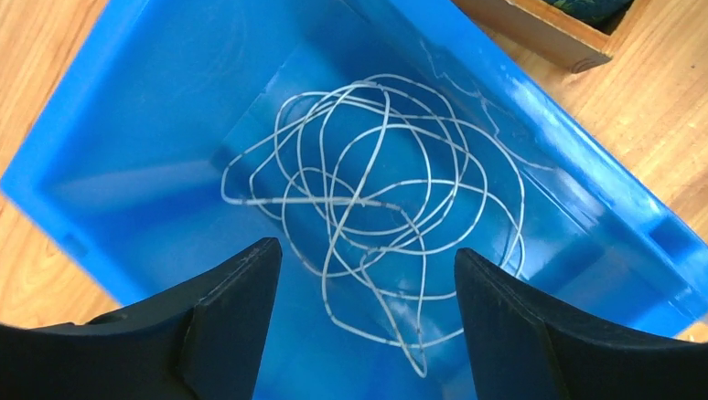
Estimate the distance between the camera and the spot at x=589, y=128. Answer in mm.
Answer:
204 mm, roughly.
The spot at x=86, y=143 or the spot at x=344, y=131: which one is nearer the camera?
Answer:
That would be the spot at x=86, y=143.
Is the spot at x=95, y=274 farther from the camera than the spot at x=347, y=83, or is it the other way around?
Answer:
That's the spot at x=347, y=83.
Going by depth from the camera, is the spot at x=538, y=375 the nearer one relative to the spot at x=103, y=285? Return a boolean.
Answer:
true
